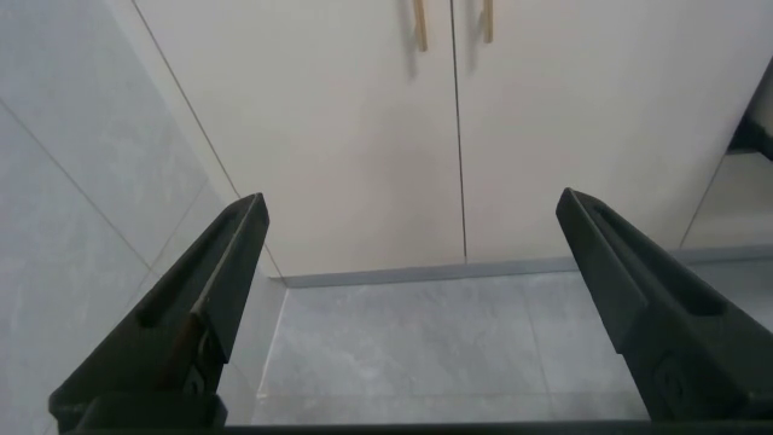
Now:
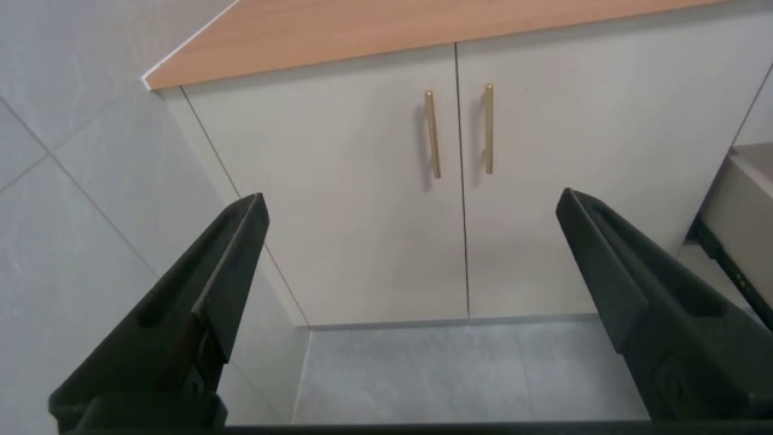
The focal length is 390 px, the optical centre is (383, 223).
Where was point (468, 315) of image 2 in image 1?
[464, 261]
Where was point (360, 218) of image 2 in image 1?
[333, 121]
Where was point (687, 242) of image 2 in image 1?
[732, 152]
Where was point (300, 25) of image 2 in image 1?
out of view
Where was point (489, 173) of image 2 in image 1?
[488, 42]
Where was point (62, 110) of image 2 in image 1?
out of view
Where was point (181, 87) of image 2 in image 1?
out of view
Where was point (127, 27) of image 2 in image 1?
out of view
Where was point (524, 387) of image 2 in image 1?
[531, 341]
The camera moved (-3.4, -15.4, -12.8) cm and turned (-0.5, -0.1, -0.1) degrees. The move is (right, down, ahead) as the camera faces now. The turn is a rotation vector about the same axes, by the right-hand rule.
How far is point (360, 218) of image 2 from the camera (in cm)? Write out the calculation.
Same point in image 1: (333, 121)
Lens distortion: small
Without the rotation = (333, 121) rotated by (0.5, 0.1, 0.1) degrees = (334, 117)
Parallax in y = 117 - 218 = -101 px
Pixels from centre = 117 - 223 = -106 px
Depth = (focal length × move down - pixels from centre × move ahead) / parallax = (390 × (-15.4) - (-106) × (-12.8)) / (-101) = (-6006 - 1356.8) / (-101) = -7362.8 / (-101) = 72.9 cm
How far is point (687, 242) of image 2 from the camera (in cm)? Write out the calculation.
Same point in image 1: (732, 152)
Lens distortion: too large to triangulate
Depth ≈ 72.3 cm
